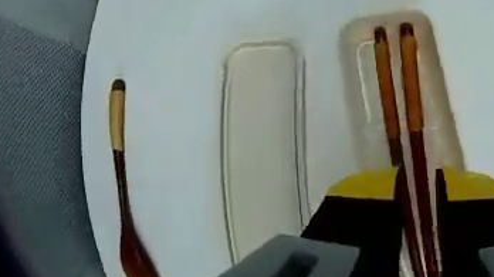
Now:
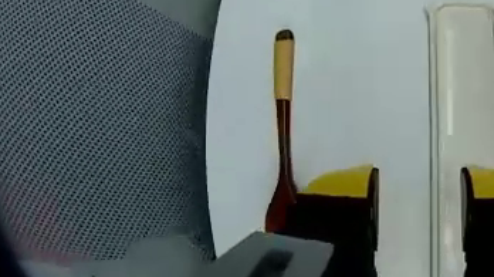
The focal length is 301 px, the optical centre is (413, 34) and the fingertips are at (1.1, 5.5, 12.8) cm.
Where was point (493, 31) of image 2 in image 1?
[294, 72]
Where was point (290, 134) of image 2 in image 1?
[126, 186]
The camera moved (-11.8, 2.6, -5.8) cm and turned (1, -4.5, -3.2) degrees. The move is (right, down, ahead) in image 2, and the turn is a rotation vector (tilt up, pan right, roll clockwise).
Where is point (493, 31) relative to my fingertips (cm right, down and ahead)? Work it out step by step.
Match in image 1: (294, 72)
Lens distortion: small
Corrected for the turn = (294, 72) rotated by (-1, 4.5, 3.2) degrees = (318, 70)
Shift in x = 318 - 493 = -175 px
Pixels from centre = 318 - 413 = -95 px
Depth = (focal length · move right - pixels from centre · move ahead) / shift = (301 · (-11.8) - (-95) · (-5.8)) / (-175) = (-3551.8 - 551) / (-175) = -4102.8 / (-175) = 23.4 cm
Right of the camera = (x - centre x) · depth / focal length = (493 - 413) · 23.4 / 301 = 6.2 cm
Down from the camera = (y - centre y) · depth / focal length = (31 - 34) · 23.4 / 301 = -0.2 cm
Offset = (right, down, depth) - fingertips = (6.2, -0.2, 23.4) - (1.1, 5.5, 12.8) = (5.1, -5.7, 10.6) cm
If I closed now, would that point be between the fingertips? no
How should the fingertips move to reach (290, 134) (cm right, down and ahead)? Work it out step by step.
Match in image 1: (126, 186)
Lens distortion: too large to triangulate
Depth by eye ≈ 19.3 cm
Right of the camera ≈ -8.8 cm
Down from the camera ≈ 7.1 cm
Offset = (right, down, depth) - fingertips = (-8.8, 7.1, 19.3) - (1.1, 5.5, 12.8) = (-9.9, 1.6, 6.5) cm
If I closed now, would that point be between the fingertips? no
